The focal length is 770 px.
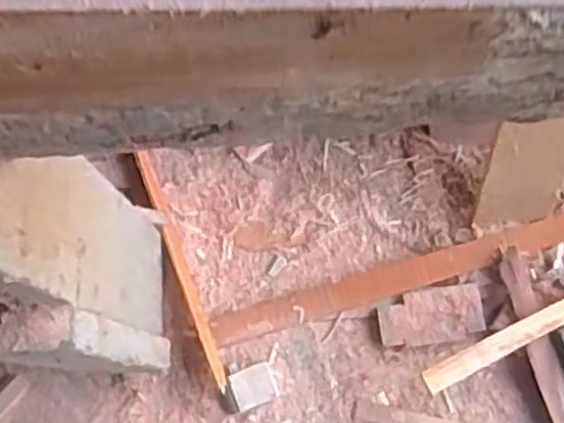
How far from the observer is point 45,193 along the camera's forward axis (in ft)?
1.668

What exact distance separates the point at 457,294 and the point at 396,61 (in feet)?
2.161

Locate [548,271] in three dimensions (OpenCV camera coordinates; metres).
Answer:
(0.285, 0.064, 0.816)

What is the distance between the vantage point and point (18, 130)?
245 mm

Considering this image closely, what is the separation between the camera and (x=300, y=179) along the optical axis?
2.865 feet

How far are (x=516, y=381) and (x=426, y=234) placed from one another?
183 mm

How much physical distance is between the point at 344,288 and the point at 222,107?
2.007 ft

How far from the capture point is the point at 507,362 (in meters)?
0.819

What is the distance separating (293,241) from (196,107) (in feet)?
2.052

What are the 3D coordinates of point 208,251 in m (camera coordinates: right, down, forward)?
(-0.080, 0.044, 0.856)

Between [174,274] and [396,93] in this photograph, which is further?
[174,274]

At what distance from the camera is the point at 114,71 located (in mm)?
187

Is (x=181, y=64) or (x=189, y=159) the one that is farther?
(x=189, y=159)

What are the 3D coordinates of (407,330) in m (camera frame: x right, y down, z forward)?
(0.133, 0.126, 0.814)

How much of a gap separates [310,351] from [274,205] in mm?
167

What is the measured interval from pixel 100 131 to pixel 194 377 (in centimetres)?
60.4

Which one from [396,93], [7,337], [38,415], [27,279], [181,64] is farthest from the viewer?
[38,415]

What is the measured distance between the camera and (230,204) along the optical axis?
87.1 cm

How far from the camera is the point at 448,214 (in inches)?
34.02

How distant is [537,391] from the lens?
80.6 centimetres

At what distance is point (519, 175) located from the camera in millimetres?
780

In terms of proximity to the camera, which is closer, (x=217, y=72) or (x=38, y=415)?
(x=217, y=72)

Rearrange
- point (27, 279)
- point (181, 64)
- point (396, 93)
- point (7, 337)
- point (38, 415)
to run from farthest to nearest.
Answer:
point (38, 415) > point (7, 337) > point (27, 279) > point (396, 93) > point (181, 64)
